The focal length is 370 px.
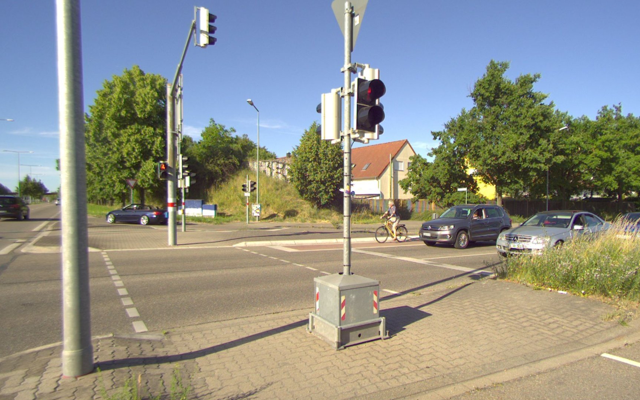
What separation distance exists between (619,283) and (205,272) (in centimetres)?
742

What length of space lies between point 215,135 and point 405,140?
28.2m

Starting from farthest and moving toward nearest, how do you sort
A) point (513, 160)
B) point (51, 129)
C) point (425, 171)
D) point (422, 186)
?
point (422, 186) > point (425, 171) > point (513, 160) > point (51, 129)

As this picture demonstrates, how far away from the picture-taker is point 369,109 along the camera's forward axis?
12.7 ft

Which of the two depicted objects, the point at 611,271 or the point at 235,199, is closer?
the point at 611,271

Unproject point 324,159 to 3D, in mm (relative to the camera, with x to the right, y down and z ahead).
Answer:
(385, -2964, 27778)

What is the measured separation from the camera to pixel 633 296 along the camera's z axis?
523cm

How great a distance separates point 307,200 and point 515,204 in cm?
2168

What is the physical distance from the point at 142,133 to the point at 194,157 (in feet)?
32.6

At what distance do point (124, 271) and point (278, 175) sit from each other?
26.4m

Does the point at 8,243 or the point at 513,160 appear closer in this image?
the point at 8,243

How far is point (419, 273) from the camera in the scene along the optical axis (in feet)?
26.8

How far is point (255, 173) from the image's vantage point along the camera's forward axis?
35.4 meters

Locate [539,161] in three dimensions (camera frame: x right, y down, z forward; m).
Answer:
(17.78, -3.05, 28.97)

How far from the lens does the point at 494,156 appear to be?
30.9 meters

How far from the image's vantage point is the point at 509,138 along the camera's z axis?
95.8ft

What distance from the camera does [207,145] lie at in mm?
36664

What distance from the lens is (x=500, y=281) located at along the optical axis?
6.70 m

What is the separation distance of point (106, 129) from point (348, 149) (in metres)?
32.1

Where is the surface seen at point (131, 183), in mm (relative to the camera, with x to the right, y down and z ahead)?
(-15261, -1267, 30416)

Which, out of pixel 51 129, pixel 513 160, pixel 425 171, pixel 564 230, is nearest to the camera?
pixel 51 129

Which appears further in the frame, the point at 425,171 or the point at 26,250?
the point at 425,171

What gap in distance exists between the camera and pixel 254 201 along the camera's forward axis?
93.6 feet
